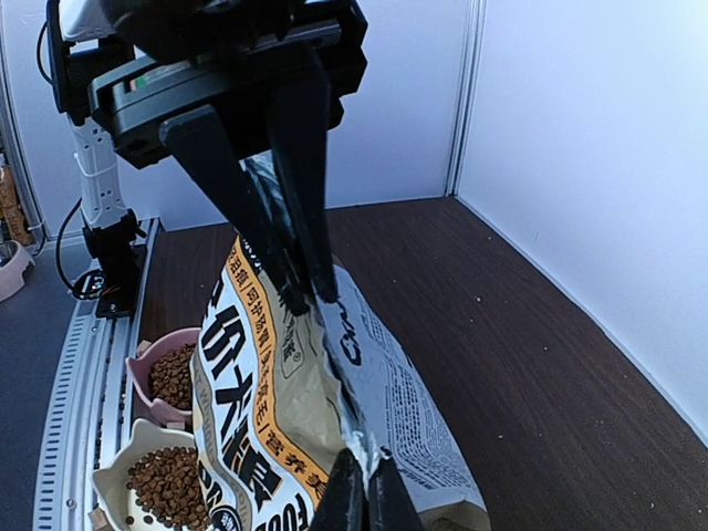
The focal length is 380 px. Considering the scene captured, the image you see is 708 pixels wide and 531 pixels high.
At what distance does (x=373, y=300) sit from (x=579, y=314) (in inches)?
14.19

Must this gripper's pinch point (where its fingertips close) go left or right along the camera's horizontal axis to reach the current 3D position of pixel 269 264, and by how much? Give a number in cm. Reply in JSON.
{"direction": "left", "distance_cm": 3.1}

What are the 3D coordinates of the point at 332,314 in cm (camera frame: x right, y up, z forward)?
(-1.2, -2.3, 16.3)

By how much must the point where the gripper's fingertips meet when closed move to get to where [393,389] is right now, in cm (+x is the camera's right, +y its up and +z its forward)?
(1.5, -0.9, 8.8)

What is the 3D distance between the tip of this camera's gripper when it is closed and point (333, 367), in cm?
4.5

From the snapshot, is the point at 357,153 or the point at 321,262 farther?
the point at 357,153

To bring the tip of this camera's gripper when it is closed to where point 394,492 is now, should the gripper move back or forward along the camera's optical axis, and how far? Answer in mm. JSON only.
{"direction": "back", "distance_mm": 24}

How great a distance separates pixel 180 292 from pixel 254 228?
0.51m

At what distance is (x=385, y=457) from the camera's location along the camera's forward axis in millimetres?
83

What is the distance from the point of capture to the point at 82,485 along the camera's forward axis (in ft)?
0.92

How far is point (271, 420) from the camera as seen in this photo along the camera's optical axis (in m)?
0.14

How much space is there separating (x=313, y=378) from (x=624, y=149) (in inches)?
23.61

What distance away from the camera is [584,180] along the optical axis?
0.57m

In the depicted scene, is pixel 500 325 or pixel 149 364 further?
pixel 500 325

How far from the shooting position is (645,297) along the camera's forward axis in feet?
1.57

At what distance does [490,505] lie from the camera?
1.035 ft

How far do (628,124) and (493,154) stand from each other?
1.150ft

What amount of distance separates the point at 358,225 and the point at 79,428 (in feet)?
2.02

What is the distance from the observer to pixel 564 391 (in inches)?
17.23

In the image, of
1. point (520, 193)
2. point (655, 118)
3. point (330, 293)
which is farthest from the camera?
point (520, 193)

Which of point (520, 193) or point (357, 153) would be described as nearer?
point (520, 193)

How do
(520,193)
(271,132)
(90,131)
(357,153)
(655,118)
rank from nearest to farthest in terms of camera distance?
1. (271,132)
2. (90,131)
3. (655,118)
4. (520,193)
5. (357,153)

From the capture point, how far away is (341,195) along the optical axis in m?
0.87

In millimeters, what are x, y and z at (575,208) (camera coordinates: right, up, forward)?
(392, 99, 599)

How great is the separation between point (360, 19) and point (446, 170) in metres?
0.87

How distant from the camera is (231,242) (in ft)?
2.26

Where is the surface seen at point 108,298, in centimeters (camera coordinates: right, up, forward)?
(-40.4, -5.7, 51.1)
